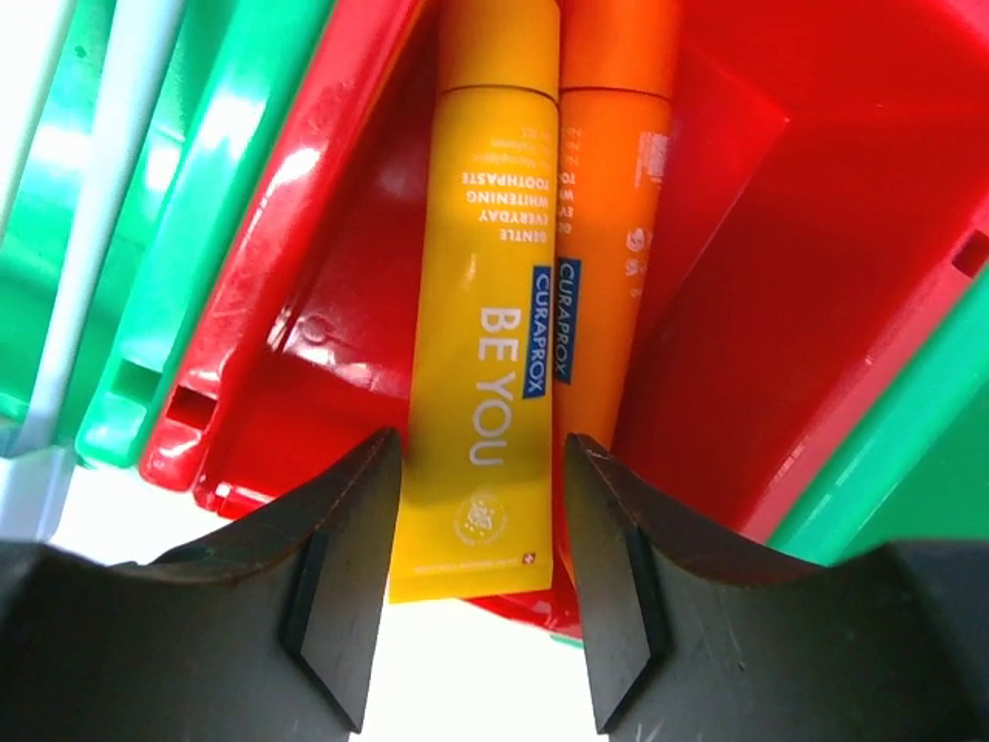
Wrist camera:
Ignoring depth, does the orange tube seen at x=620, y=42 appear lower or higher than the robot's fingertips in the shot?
higher
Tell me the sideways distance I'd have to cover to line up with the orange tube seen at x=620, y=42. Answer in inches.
right 1.2 inches
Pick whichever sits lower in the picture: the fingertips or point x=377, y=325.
the fingertips
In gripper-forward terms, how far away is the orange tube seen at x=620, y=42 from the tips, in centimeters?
5.8 centimeters
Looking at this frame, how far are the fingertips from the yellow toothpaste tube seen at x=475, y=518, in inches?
0.7 inches
